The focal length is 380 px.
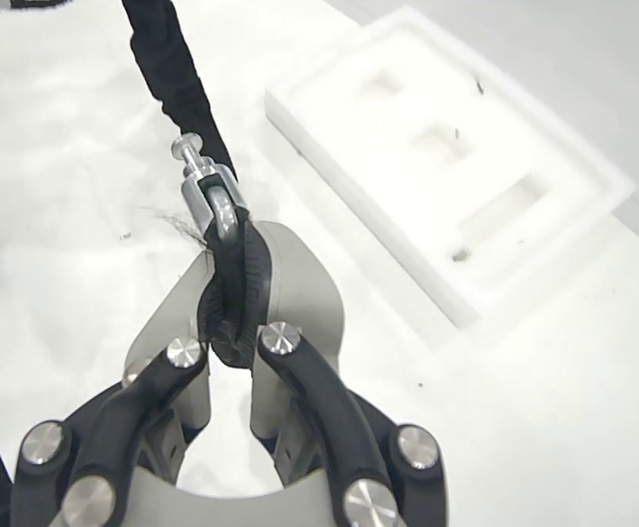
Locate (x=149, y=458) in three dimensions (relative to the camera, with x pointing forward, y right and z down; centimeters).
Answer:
(6.8, -3.3, 3.9)

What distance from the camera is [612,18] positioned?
136.1cm

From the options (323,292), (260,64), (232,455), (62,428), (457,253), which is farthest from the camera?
(260,64)

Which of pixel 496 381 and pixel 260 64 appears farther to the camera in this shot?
pixel 260 64

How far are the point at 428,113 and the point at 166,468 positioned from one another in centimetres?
40.1

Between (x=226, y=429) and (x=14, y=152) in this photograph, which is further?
(x=14, y=152)

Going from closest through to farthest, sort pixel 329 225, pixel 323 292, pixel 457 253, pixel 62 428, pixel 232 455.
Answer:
pixel 62 428, pixel 323 292, pixel 232 455, pixel 457 253, pixel 329 225

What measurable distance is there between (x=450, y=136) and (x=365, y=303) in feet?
0.61

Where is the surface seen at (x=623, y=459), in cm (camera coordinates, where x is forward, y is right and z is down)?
(33.8, 24.9, 16.1)

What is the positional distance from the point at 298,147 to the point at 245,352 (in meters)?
0.32

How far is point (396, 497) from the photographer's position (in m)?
0.07

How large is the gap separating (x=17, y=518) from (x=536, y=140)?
17.75 inches

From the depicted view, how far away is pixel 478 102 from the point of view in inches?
15.66

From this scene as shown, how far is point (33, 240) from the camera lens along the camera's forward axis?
1.152 feet

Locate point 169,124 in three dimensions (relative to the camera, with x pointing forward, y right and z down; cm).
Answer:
(41.4, -18.0, -16.5)

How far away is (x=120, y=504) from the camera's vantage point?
2.12 inches

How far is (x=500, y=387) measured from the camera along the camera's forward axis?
34.9cm

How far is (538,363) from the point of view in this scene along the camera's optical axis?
1.175 feet

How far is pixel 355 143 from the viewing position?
0.38 m

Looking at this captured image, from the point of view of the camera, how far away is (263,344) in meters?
0.09

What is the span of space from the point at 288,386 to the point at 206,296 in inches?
1.56

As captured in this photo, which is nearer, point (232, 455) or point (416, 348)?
point (232, 455)

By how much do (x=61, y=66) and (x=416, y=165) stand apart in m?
0.48
